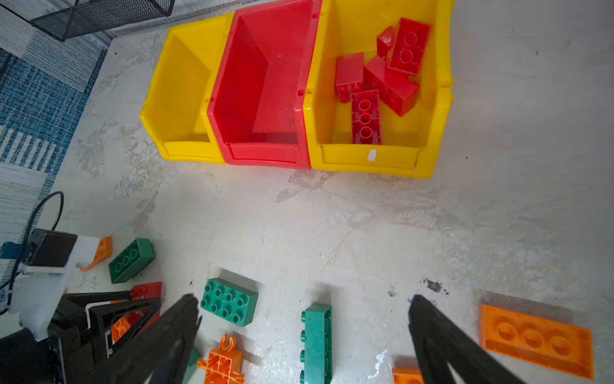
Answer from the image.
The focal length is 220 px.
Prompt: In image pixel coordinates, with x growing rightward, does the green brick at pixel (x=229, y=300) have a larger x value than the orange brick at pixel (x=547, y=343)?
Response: no

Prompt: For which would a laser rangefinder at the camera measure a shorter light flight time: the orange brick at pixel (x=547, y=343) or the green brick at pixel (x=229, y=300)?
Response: the orange brick

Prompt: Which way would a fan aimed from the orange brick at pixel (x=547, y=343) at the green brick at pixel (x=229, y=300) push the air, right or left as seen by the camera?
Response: left

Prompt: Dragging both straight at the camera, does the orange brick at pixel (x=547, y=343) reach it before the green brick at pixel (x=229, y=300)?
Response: yes

